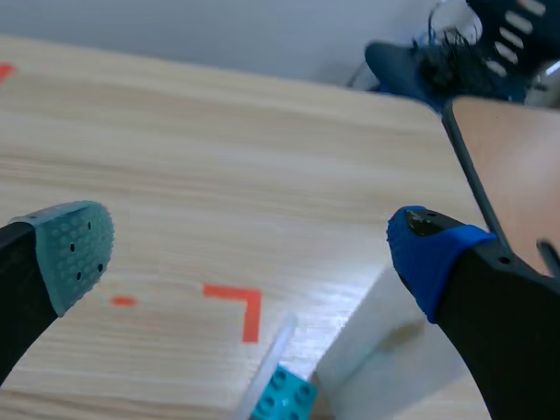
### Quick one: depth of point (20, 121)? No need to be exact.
roughly 34 centimeters

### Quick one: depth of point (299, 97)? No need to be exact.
roughly 44 centimeters

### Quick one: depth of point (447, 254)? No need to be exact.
roughly 9 centimeters

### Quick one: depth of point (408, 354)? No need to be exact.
roughly 16 centimeters

